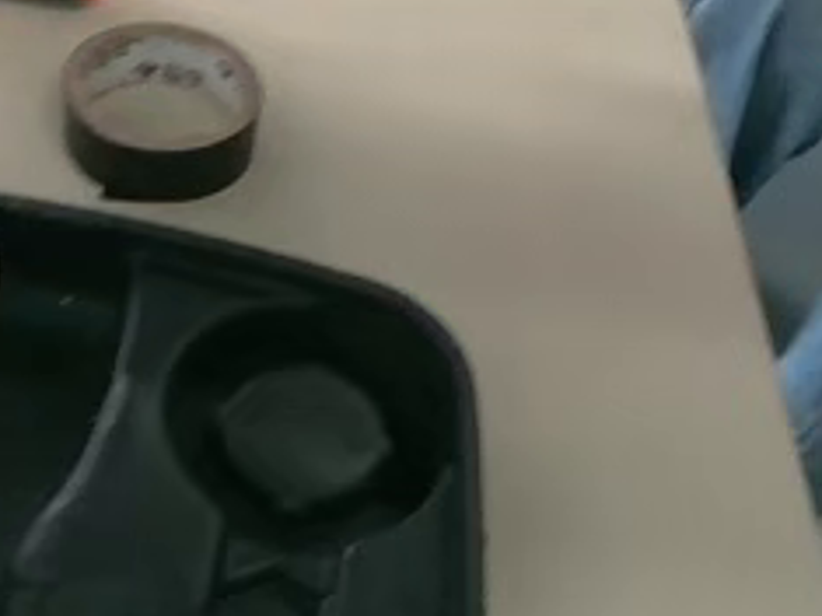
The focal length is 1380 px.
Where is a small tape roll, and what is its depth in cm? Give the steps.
Location: (166, 99)
Edges: (64, 110), (260, 110)
Size in the image = 260 - 64 = 196 px
Physical size ~ 4.9 cm
Depth = focal length * physical size / size in the image = 1380 * 4.9 / 196 = 34.5 cm
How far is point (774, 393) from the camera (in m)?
0.33
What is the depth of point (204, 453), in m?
0.27
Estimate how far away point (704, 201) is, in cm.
37.5
